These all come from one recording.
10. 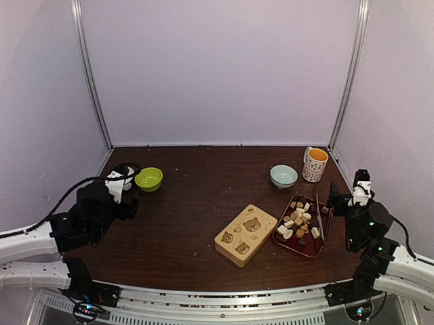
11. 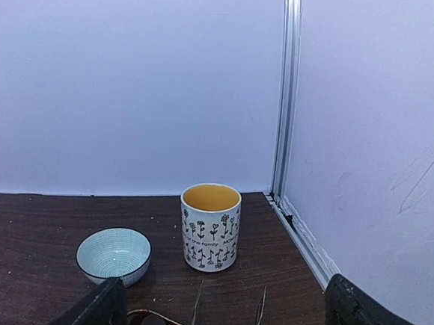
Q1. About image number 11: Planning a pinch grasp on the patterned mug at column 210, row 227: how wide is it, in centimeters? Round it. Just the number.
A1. 8

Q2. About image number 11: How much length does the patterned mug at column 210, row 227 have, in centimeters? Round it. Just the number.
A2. 14

